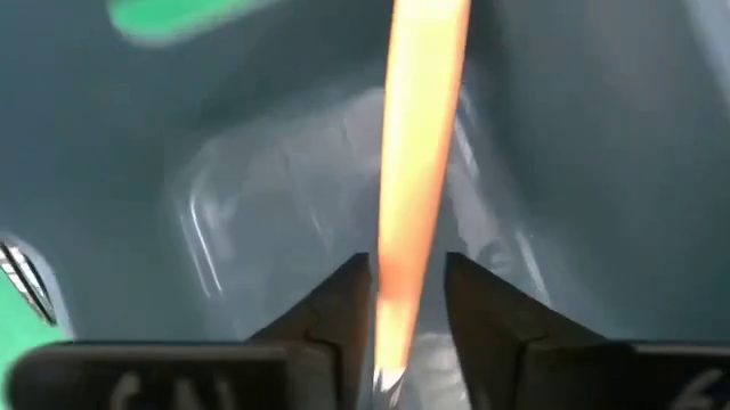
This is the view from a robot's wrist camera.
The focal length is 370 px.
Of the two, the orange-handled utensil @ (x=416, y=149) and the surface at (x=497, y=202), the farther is the surface at (x=497, y=202).
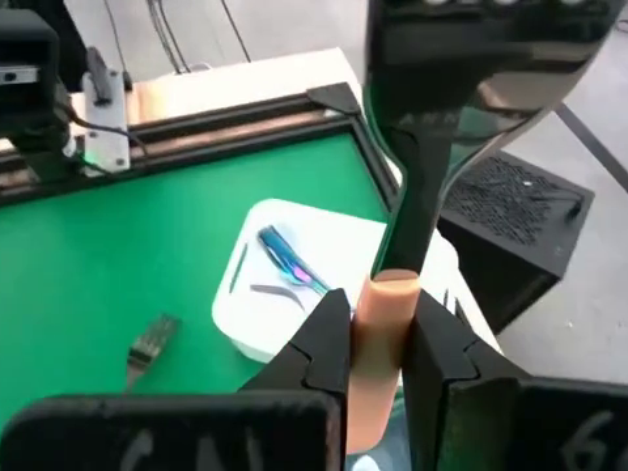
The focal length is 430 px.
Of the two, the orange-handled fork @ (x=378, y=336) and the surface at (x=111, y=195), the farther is the surface at (x=111, y=195).
